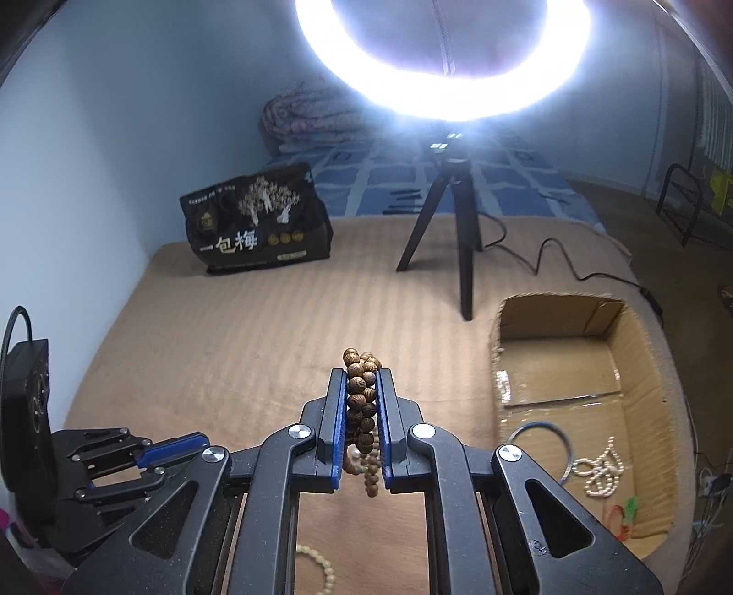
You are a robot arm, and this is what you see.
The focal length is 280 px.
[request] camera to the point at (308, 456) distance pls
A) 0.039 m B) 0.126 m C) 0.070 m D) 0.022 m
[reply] C
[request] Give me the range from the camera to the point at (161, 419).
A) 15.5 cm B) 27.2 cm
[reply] B
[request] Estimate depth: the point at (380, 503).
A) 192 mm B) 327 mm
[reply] A
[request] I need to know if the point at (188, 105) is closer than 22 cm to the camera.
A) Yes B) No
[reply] B
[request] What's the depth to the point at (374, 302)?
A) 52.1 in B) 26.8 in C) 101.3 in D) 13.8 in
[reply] D
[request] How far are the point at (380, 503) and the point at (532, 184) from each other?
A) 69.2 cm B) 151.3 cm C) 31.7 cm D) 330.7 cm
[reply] A
